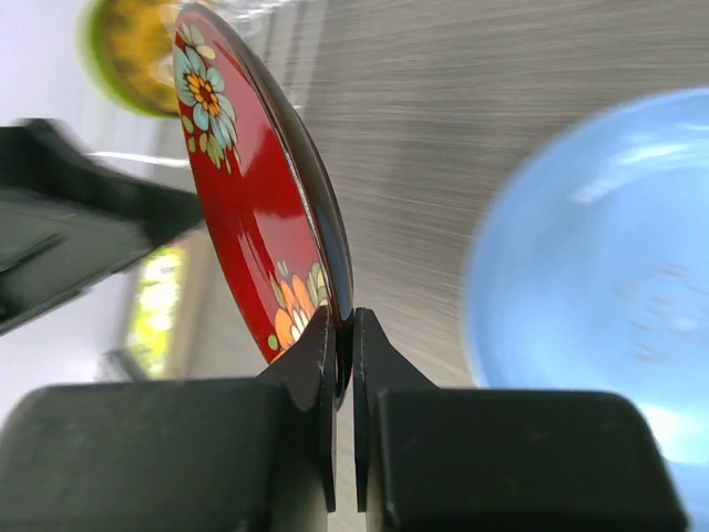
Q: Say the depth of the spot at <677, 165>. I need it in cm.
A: Roughly 20.4 cm from the viewpoint.
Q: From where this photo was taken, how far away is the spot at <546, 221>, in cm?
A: It's 24.3 cm away.
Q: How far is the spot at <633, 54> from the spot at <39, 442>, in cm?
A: Just about 29.1 cm.
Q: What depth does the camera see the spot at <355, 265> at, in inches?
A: The camera is 14.2 in from the spot at <355, 265>.
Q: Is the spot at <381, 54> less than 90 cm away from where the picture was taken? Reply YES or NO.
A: YES
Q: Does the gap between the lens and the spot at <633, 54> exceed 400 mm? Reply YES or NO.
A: NO
